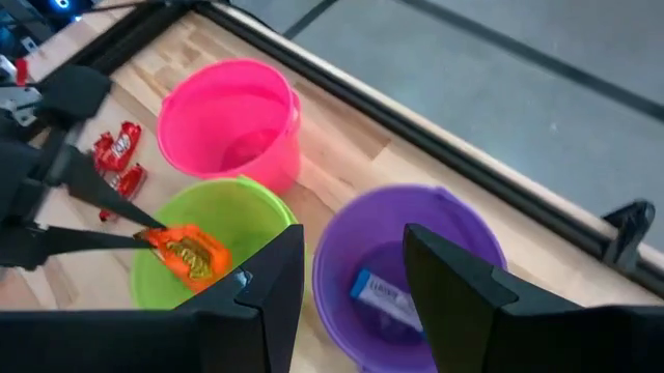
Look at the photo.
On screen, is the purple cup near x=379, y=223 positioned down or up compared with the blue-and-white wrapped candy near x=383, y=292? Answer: Up.
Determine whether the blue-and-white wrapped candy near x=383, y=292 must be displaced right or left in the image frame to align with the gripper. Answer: Left.
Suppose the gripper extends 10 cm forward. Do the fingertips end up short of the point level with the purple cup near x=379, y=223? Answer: Yes.
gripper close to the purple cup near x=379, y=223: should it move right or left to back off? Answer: Left.
